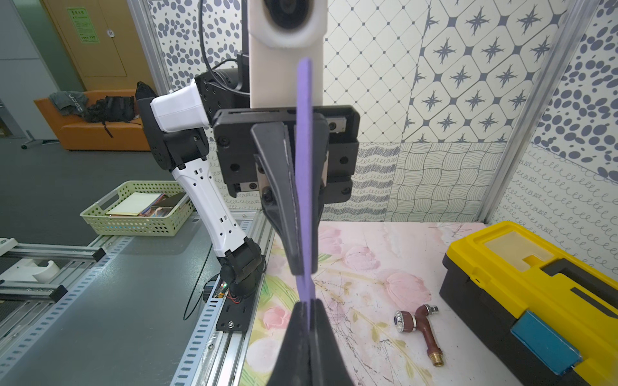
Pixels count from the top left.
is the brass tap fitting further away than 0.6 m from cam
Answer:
no
